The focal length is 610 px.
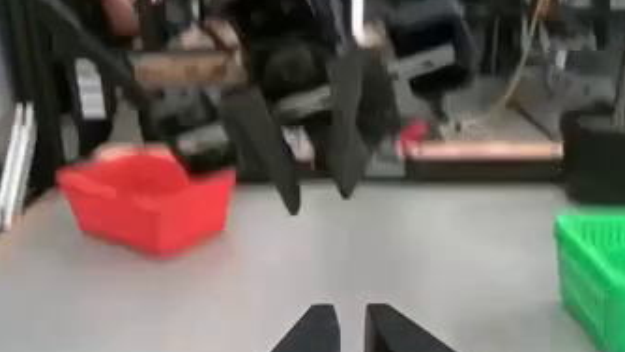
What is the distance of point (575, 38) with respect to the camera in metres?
4.463

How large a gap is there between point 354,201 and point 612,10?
3838 millimetres

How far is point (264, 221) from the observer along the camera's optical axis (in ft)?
2.144

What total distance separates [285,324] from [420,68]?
21.8 cm

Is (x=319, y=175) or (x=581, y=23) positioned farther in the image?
(x=581, y=23)

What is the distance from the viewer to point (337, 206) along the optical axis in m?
0.691

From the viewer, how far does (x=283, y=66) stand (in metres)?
0.351

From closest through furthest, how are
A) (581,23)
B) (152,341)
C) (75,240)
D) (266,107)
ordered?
(266,107), (152,341), (75,240), (581,23)

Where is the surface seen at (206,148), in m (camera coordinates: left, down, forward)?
(0.066, -0.016, 0.386)

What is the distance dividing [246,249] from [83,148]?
13.28 inches

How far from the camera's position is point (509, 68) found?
14.973ft

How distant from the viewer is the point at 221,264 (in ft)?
1.845

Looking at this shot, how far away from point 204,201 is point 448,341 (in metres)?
0.271

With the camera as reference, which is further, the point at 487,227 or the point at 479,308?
the point at 487,227

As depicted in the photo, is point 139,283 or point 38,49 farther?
point 38,49

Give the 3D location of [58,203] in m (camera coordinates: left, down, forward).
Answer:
(0.299, 0.032, 0.720)

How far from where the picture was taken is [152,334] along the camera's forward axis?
45.3 cm

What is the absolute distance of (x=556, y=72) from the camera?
4586 millimetres

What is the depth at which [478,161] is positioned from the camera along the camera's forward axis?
0.786 m

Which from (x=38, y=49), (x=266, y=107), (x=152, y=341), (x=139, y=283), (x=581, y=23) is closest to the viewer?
(x=266, y=107)

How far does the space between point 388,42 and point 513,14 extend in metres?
4.090

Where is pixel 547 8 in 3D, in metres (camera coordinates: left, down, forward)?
(-1.508, -1.068, 4.067)

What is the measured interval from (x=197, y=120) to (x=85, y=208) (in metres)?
0.290
